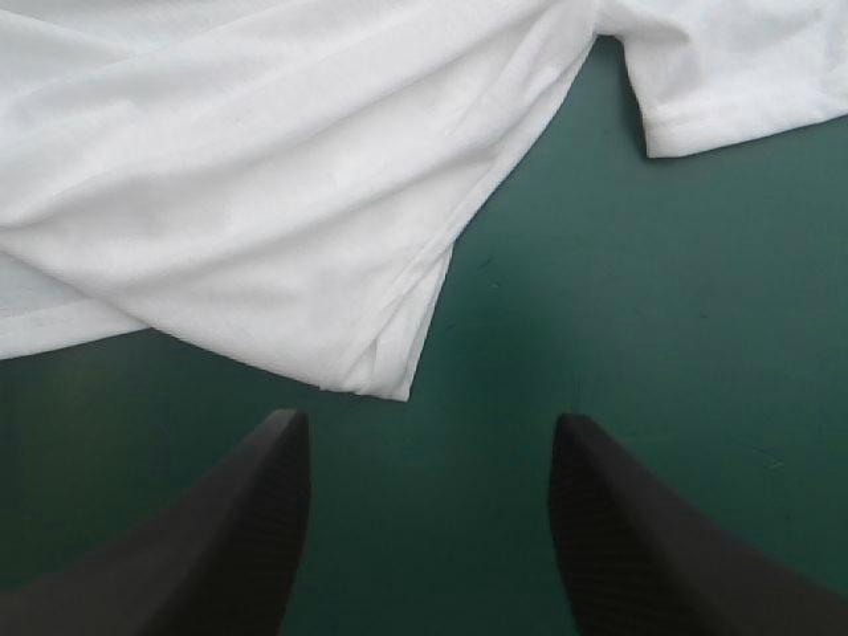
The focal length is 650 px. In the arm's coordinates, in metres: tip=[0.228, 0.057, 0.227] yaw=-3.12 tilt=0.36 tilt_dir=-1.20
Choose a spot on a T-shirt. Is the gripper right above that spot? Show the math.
T-shirt: pixel (266, 225)
Where the gripper would land: (471, 358)
Offset right in the picture ≈ -0.079 m
Offset up in the picture ≈ 0.052 m
Picture right, in the arm's axes = (cos(yaw), sin(yaw)) = (cos(-3.12), sin(-3.12)) = (-1.000, -0.022)
Picture up, in the arm's axes = (-sin(yaw), cos(yaw)) = (0.022, -1.000)
Move = offset right * picture right + offset up * picture up = -0.079 * (-1.000, -0.022) + 0.052 * (0.022, -1.000) = (0.080, -0.050) m
Target = tip + move = (0.228, 0.057) + (0.080, -0.050) = (0.308, 0.007) m
Length of the move = sqrt(0.080^2 + (-0.050)^2) = 0.094 m
Lined up (within 0.02 m)? 0.094 >= 0.02, so no
